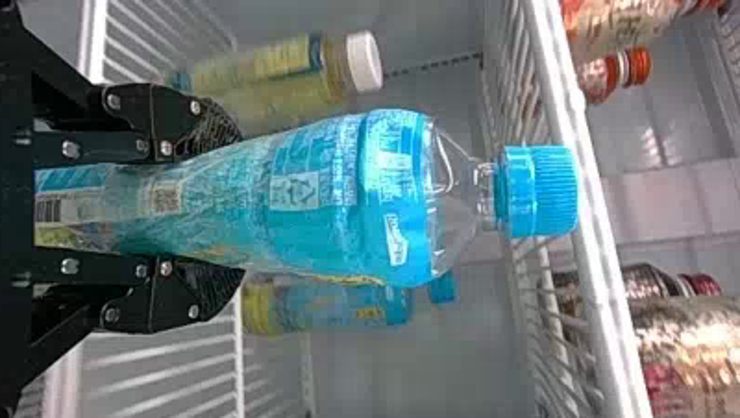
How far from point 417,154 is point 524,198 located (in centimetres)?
3.0

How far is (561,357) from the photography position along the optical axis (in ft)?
0.985

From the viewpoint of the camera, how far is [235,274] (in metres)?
0.171

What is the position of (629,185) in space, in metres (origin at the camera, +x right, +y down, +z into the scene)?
(0.313, -0.028, 0.480)

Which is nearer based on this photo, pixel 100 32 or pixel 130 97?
pixel 130 97

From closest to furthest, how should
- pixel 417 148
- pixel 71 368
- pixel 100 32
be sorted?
pixel 417 148
pixel 71 368
pixel 100 32

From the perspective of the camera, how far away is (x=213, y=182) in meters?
0.126

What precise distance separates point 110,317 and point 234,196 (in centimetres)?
5.0

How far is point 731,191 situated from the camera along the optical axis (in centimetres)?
45.2

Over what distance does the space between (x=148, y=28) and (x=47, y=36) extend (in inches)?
7.81

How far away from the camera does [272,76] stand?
0.290 metres

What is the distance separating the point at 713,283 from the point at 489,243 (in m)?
0.227

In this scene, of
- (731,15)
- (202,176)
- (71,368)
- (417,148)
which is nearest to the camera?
(417,148)

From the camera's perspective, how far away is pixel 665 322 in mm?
206

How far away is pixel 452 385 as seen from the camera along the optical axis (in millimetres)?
497

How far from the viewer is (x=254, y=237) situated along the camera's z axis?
115 millimetres

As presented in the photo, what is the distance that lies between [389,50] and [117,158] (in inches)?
17.85

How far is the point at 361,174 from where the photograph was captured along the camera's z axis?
0.101 meters

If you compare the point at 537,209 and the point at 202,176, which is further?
the point at 202,176

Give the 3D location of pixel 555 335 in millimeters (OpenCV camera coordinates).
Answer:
(138, 94, 298)

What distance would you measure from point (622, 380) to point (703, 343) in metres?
0.077

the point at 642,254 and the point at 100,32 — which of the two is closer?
the point at 100,32

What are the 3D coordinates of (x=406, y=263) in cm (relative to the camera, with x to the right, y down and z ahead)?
(0.9, 1.4, 10.2)
